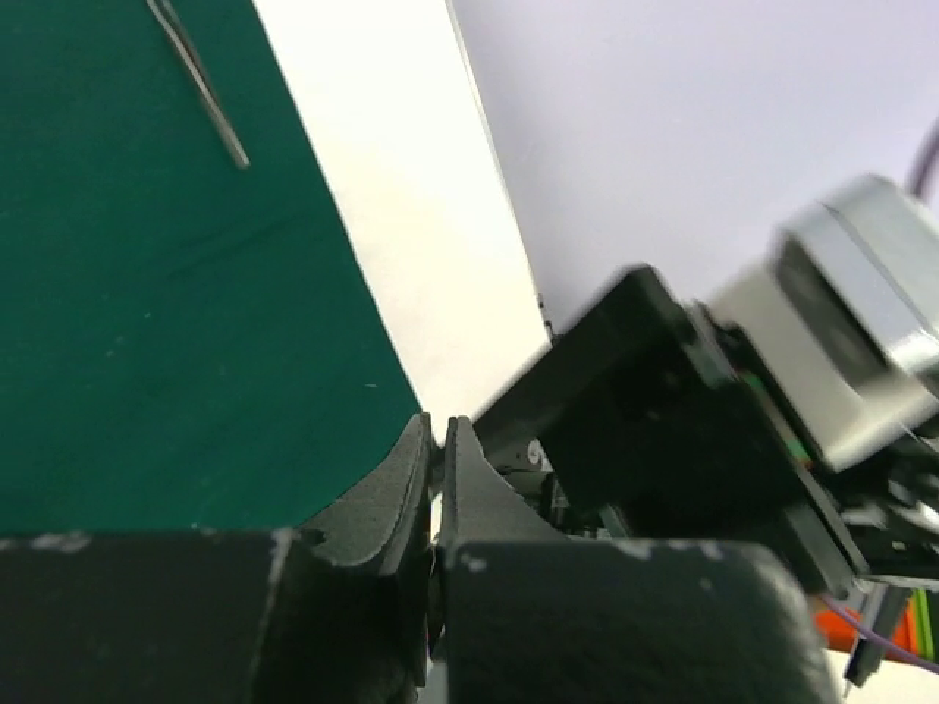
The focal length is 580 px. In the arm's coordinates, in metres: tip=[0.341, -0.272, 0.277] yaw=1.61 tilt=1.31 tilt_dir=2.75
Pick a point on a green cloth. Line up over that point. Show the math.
Green cloth: at (200, 370)
Where the gripper would land: (35, 440)
Error right in the picture ≈ 0.085 m
Error up in the picture ≈ 0.049 m
Picture right, in the arm's axes = (cos(yaw), sin(yaw)) = (cos(1.61), sin(1.61)) = (-0.039, 0.999)
Picture up, in the arm's axes = (-sin(yaw), cos(yaw)) = (-0.999, -0.039)
Move = error right · picture right + error up · picture up = 0.085 · (-0.039, 0.999) + 0.049 · (-0.999, -0.039) = (-0.052, 0.083) m
New position = tip + move = (0.341, -0.272) + (-0.052, 0.083) = (0.289, -0.189) m
Distance to move = √((-0.052)² + 0.083²) = 0.098 m
Lined up before moving (within 0.02 m)? 0.098 ≥ 0.02, so no
